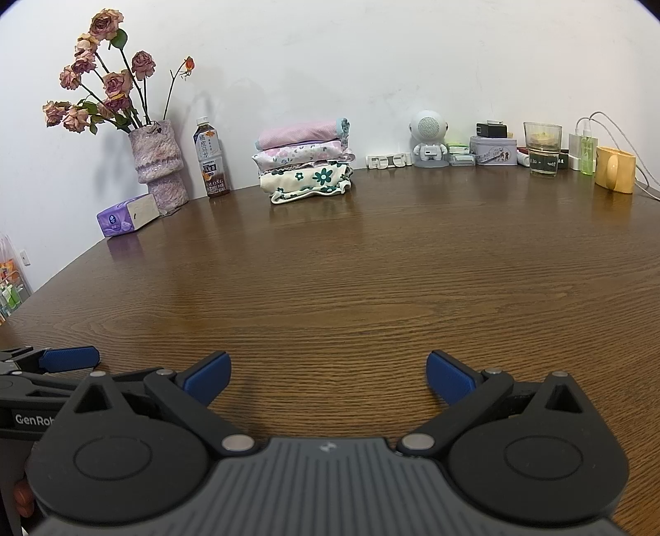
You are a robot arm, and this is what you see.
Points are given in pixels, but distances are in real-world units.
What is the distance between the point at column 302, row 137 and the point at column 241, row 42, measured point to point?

41 centimeters

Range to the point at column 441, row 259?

27 centimeters

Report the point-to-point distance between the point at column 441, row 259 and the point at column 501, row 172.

42 centimeters

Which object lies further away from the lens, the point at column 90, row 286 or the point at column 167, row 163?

The point at column 167, row 163

